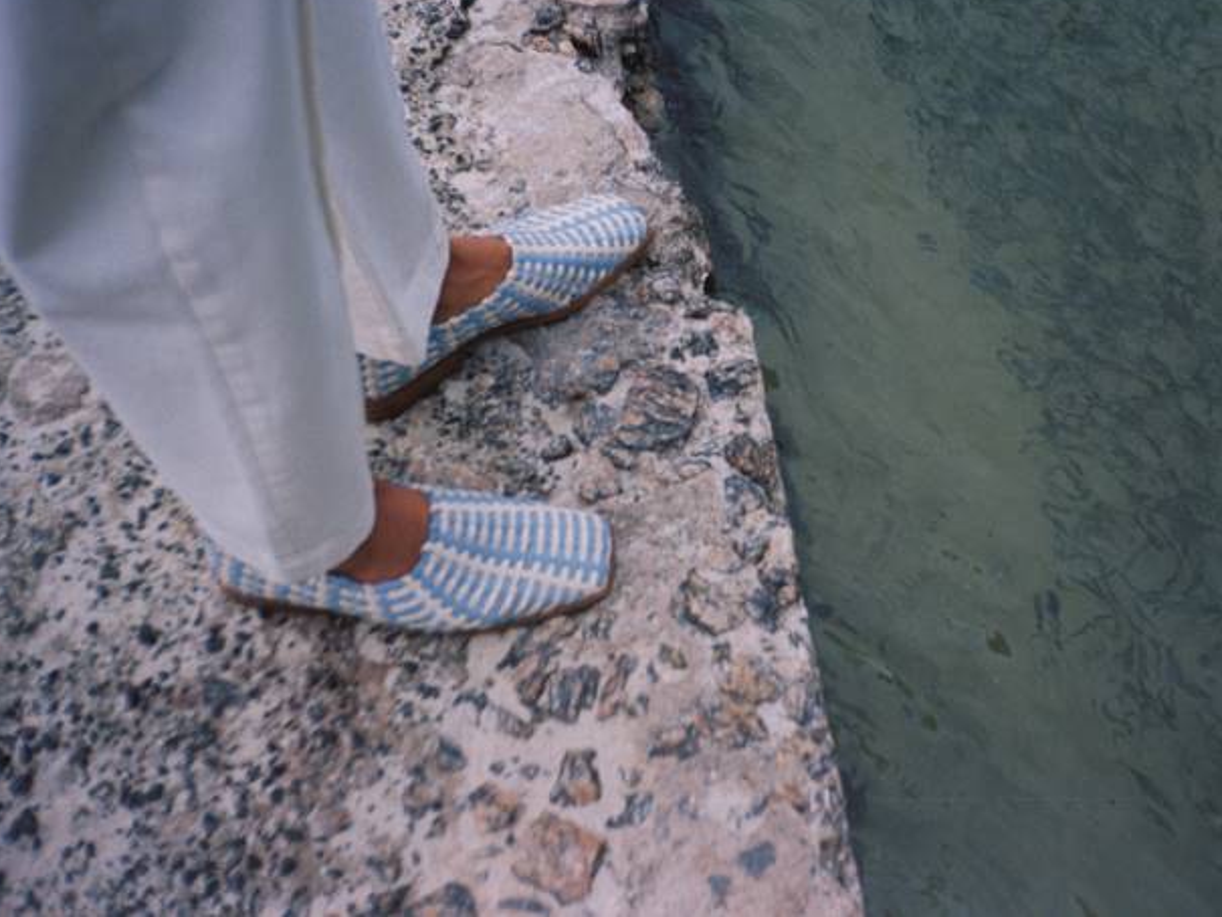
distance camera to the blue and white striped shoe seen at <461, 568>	89.8 centimeters
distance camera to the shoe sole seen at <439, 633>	92.6 centimeters
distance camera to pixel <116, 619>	92.7 centimeters
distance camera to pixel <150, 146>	62.9 centimeters
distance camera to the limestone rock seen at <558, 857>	84.4 centimeters
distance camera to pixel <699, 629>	93.4 centimeters
